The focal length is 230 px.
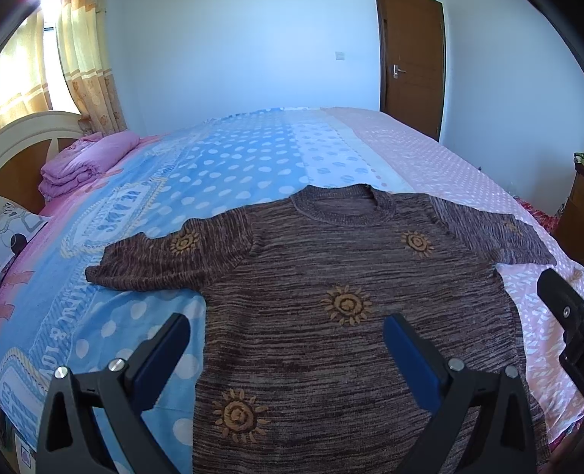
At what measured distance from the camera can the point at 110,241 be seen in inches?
14.75

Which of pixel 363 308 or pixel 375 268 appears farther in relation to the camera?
pixel 375 268

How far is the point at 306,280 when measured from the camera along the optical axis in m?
0.275

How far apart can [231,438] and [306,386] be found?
0.287ft

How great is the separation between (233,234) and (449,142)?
293.2 cm

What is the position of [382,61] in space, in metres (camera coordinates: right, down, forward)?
(0.923, -1.809, 1.730)

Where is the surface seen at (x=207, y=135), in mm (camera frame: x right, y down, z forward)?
(-370, -453, 910)

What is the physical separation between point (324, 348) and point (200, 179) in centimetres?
50.5

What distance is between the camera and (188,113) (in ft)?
6.408

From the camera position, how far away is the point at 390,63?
1715 millimetres

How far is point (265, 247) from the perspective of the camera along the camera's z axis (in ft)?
1.073

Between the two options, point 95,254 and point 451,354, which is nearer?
point 451,354

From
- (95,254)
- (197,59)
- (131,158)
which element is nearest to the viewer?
(95,254)

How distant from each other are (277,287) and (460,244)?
0.291 metres

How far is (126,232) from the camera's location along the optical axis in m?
0.393

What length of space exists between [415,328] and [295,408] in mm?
148

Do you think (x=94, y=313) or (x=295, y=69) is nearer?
(x=94, y=313)

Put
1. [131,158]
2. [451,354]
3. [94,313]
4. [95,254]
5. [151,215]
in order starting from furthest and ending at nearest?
1. [131,158]
2. [151,215]
3. [95,254]
4. [94,313]
5. [451,354]

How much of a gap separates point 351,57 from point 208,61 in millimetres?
1381

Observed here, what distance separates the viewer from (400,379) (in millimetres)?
175

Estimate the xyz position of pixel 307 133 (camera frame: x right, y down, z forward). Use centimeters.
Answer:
(5.7, -37.6, 78.0)

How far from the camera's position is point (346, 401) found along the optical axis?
166 mm

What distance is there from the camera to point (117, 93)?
4.298ft
